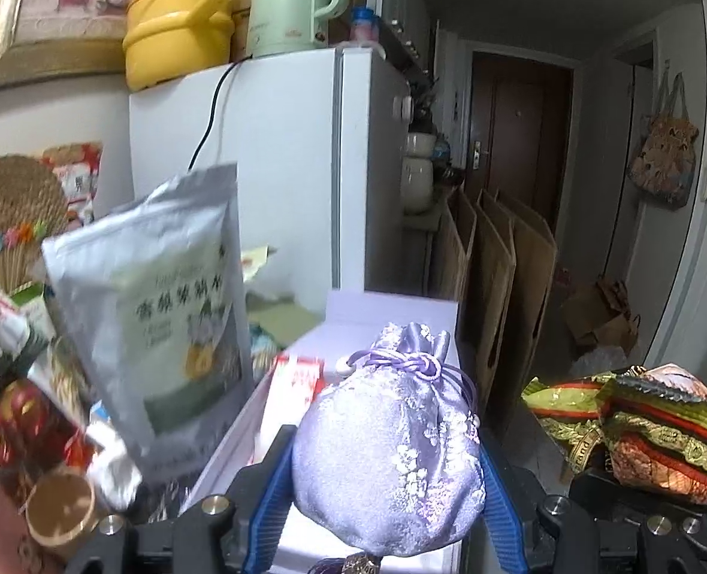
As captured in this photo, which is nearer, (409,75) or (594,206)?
(409,75)

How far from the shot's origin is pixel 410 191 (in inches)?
49.54

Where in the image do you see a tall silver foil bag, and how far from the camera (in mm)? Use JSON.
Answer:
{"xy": [156, 316], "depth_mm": 284}

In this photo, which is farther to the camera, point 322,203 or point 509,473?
point 322,203

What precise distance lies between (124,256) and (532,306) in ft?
2.406

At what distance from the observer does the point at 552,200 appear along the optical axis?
3009 mm

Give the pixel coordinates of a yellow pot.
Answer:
(174, 35)

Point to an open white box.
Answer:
[396, 316]

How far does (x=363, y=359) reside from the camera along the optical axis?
119 mm

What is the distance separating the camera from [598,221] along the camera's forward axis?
2.330 meters

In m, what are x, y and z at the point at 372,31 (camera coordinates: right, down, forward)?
(0.028, -0.579, 0.681)

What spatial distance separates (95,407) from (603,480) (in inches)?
17.86

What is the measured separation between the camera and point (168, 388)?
299mm

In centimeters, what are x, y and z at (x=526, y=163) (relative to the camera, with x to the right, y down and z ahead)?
(154.0, -118.1, 296.8)

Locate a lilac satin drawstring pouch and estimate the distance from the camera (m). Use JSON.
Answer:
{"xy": [390, 448], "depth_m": 0.090}

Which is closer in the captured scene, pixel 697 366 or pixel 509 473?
pixel 509 473

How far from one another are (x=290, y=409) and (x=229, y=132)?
0.467 meters

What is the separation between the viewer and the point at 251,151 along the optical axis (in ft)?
1.890

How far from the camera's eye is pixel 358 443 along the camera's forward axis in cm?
9.3

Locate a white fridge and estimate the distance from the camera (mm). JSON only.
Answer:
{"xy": [288, 173], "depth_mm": 575}

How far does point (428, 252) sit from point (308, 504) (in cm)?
123.2

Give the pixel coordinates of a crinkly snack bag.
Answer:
(677, 442)

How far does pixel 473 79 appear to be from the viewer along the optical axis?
278.8cm
